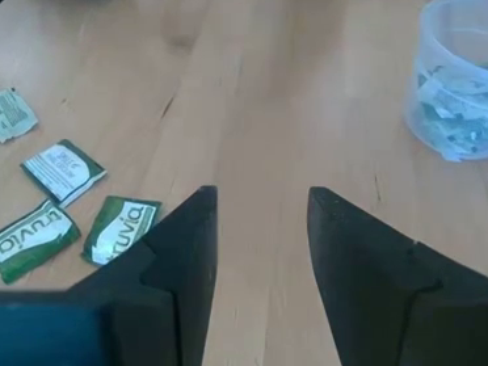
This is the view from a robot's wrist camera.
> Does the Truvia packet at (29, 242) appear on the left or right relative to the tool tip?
left
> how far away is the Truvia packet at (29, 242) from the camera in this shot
26.3 cm
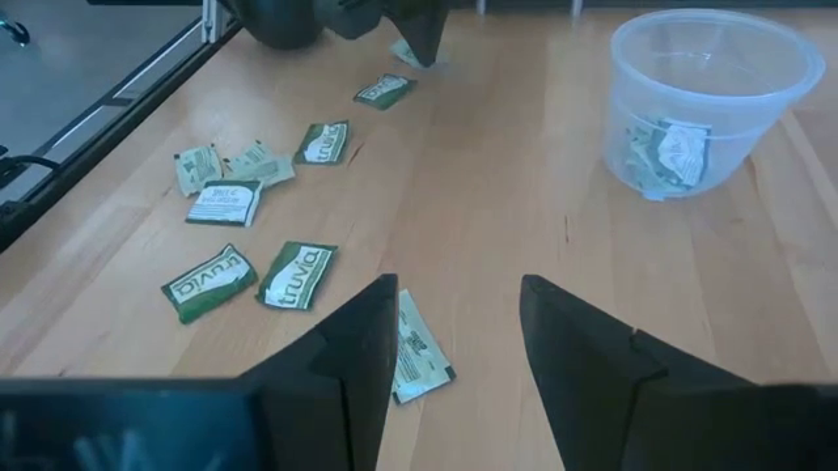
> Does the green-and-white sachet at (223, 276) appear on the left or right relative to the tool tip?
left
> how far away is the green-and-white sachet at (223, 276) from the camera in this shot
27.2 cm
